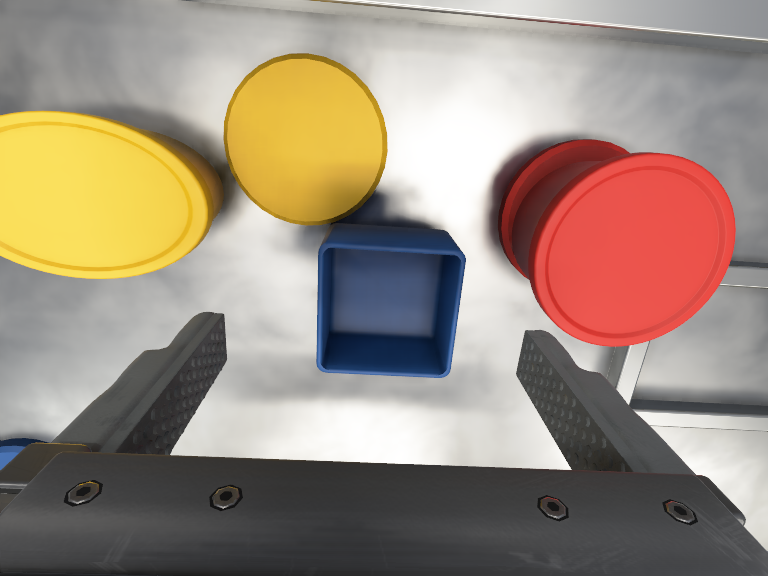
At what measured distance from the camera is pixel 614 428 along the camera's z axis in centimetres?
10.8

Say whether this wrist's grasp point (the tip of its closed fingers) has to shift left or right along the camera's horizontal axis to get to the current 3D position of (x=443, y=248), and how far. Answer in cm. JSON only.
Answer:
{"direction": "right", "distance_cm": 3.3}

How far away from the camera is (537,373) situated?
0.148 m

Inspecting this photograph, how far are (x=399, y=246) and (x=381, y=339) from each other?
8.1 cm

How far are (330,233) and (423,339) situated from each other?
0.096 meters

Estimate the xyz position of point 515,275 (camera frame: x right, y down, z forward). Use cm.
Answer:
(8.4, -0.8, 27.4)

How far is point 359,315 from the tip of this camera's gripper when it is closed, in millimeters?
114

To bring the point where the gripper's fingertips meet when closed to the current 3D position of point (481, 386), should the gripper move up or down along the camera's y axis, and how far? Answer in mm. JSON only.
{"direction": "down", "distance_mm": 48}

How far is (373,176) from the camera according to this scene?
240 mm

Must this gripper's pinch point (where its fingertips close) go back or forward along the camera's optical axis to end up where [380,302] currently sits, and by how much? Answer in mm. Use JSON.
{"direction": "forward", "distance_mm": 111}

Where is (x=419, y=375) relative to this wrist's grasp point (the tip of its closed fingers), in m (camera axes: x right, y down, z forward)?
(0.023, 0.028, 0.078)

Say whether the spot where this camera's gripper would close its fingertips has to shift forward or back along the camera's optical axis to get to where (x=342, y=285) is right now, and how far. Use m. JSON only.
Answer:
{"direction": "forward", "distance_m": 0.106}

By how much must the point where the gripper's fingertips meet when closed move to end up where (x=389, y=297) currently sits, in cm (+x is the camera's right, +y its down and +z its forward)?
(0.7, -1.5, 11.0)

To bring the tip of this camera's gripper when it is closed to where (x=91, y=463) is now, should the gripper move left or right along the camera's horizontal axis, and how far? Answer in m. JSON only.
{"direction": "left", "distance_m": 0.044}

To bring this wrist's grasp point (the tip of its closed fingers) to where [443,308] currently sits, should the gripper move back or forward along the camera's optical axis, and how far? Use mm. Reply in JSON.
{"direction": "forward", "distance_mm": 94}

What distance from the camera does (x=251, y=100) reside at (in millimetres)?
225

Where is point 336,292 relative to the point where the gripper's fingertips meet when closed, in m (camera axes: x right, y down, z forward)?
(-0.027, -0.019, 0.107)

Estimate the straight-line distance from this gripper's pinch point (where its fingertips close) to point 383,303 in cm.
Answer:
11.1

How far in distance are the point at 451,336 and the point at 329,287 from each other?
7.9 centimetres

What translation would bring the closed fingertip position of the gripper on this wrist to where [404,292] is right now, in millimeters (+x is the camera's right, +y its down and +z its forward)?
(16, -19, 109)
